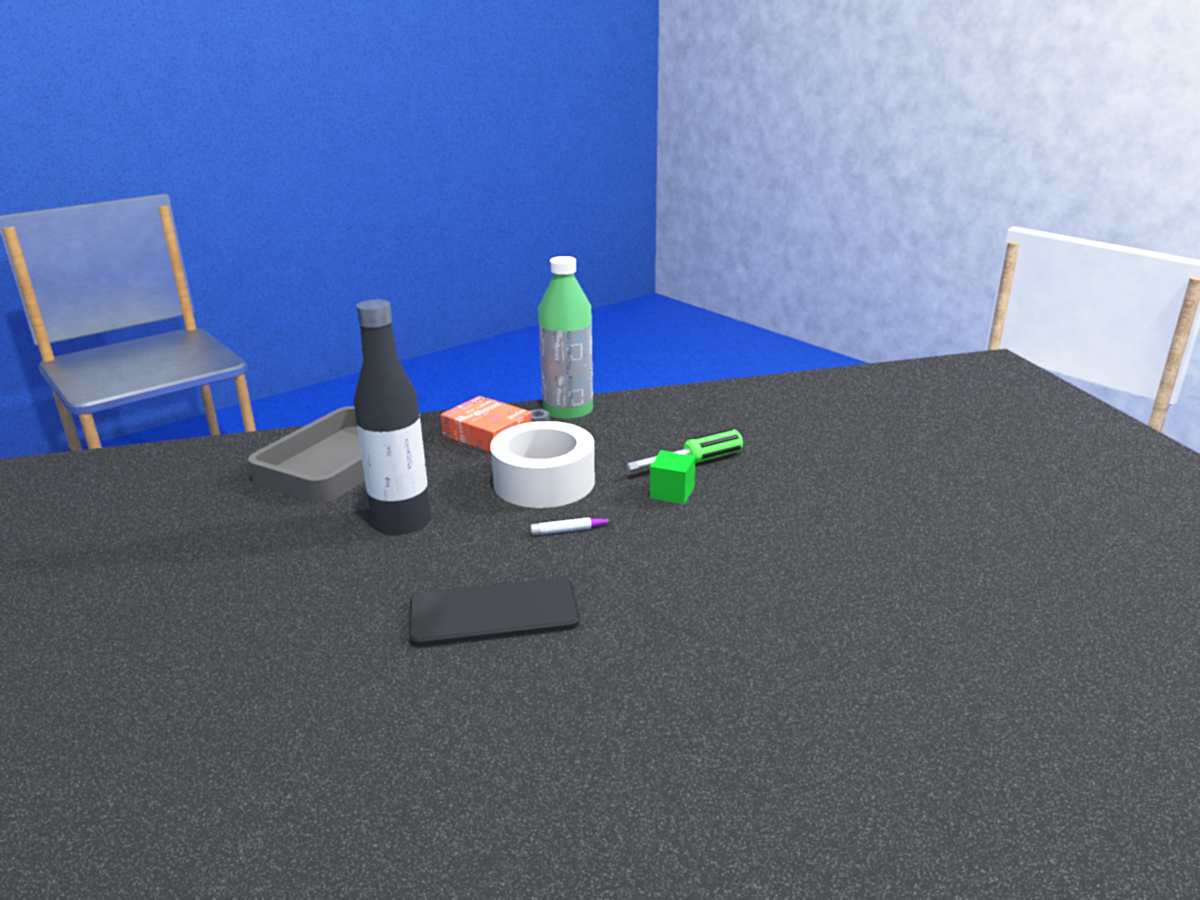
How far away does the bottle at column 389, row 429 sit from the point where this was shot (cm)? Answer in a sentence.
Answer: In this image, the depth of the bottle at column 389, row 429 is roughly 86 centimeters.
The block at column 672, row 477 or the point at column 554, row 416: which one is nearer the camera? Answer in a sentence.
Answer: Between the block at column 672, row 477 and the point at column 554, row 416, the one that comes first in depth is the block at column 672, row 477.
Work out which of the point at column 1134, row 11 and the tray at column 314, row 459 is closer to the camera. Answer in a sentence.
Answer: Between the point at column 1134, row 11 and the tray at column 314, row 459, the lens is nearest to the tray at column 314, row 459.
What's the spatial distance between the tray at column 314, row 459 and the point at column 529, row 403 (cm)? Answer in a sentence.
Answer: In the real scene, the tray at column 314, row 459 and the point at column 529, row 403 are separated by 29 centimeters, point to point.
